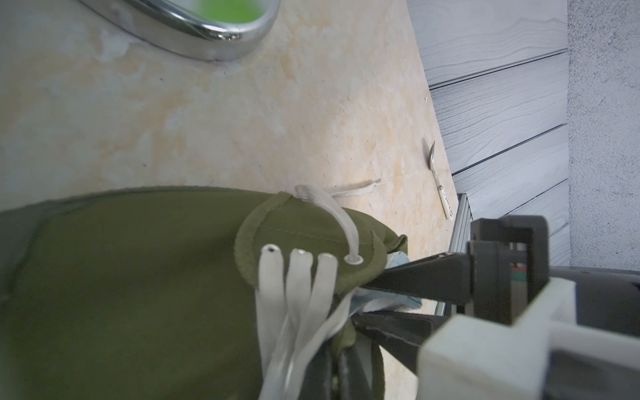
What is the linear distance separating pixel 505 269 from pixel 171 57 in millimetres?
186

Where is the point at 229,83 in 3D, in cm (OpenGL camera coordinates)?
(-6.3, 7.6, -14.4)

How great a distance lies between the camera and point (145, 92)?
11.2 cm

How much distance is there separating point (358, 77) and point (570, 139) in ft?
2.004

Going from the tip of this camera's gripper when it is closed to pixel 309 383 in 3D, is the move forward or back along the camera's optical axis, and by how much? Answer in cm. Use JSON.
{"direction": "back", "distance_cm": 3.0}

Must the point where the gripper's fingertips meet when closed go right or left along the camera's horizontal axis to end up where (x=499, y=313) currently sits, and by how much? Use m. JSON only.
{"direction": "right", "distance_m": 0.067}

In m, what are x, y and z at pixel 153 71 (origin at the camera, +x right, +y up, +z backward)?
(-0.089, 0.066, -0.115)

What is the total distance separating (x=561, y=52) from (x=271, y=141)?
2.090ft

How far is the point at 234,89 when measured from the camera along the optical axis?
14.7cm

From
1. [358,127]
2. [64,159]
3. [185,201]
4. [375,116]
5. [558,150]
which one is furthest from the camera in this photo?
[558,150]

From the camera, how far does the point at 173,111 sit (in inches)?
4.74

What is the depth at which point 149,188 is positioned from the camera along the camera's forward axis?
112 millimetres

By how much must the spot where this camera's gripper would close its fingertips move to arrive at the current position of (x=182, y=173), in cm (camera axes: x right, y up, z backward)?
(-7.9, 6.9, -2.7)

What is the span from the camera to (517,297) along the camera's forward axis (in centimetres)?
8.5

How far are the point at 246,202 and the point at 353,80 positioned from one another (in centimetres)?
19.0

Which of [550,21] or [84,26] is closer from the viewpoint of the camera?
[84,26]

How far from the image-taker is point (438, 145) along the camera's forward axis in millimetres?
473

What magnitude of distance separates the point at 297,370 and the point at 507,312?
80mm

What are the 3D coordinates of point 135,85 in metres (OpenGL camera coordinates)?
(-0.093, 0.057, -0.109)

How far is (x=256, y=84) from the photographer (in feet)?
0.523

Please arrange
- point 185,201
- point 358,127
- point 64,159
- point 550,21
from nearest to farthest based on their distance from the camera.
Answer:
point 64,159 → point 185,201 → point 358,127 → point 550,21

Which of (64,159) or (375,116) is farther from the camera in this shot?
(375,116)

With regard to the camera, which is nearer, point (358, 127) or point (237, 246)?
point (237, 246)

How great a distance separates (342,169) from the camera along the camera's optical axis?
8.89 inches

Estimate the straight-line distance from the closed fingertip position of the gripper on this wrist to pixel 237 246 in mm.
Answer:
58

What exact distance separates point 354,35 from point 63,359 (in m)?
0.327

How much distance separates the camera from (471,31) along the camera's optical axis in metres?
0.448
